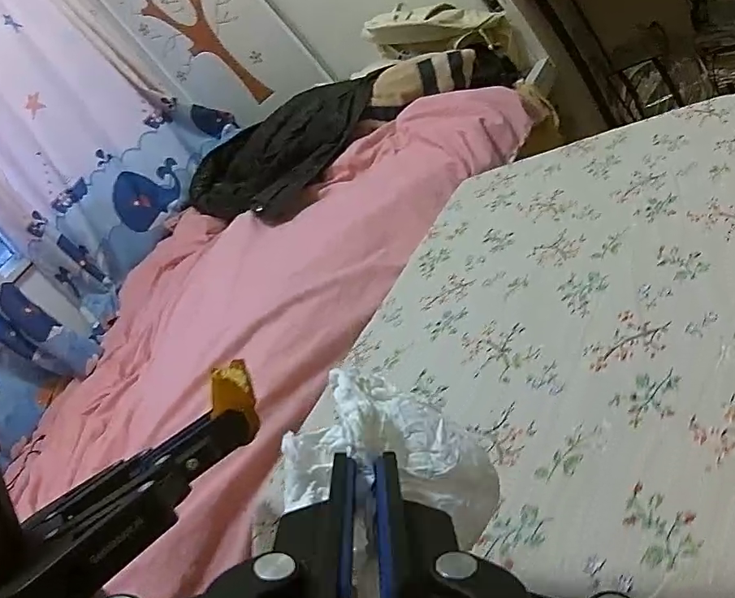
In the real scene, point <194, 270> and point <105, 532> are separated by 103.4 centimeters, point to point.
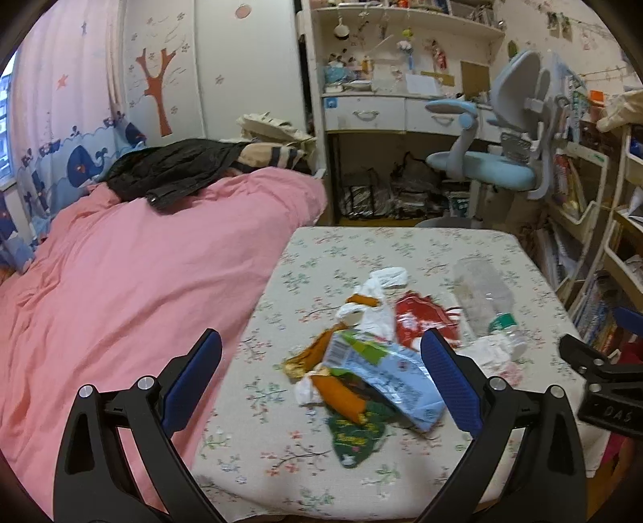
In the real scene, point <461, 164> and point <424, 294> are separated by 52.0 centimeters, point to point.
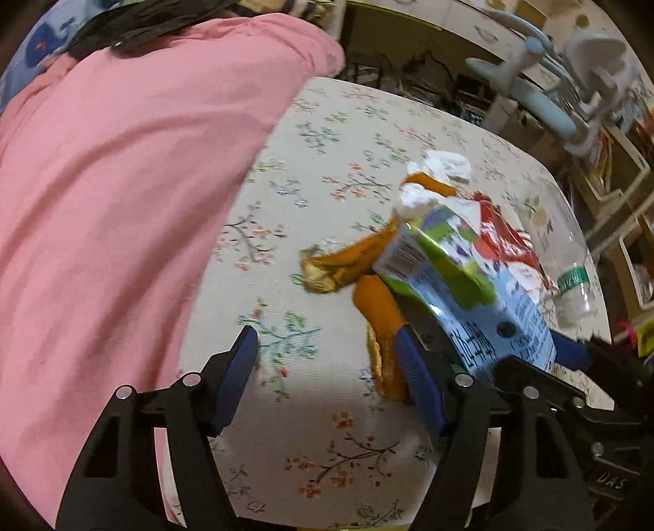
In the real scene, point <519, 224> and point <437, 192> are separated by 13.7 centimeters, point to point.
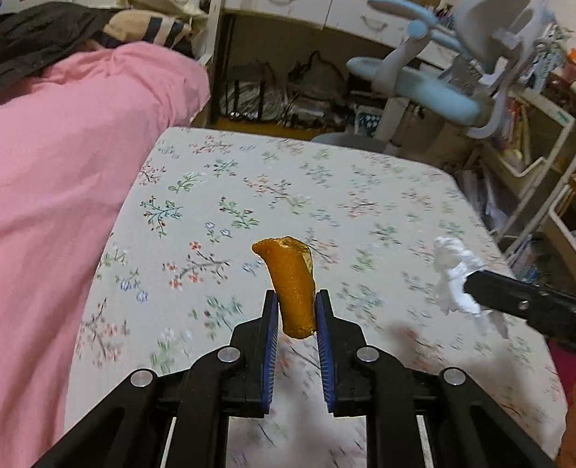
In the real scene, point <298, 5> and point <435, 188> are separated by 92.7 centimeters, point to point.
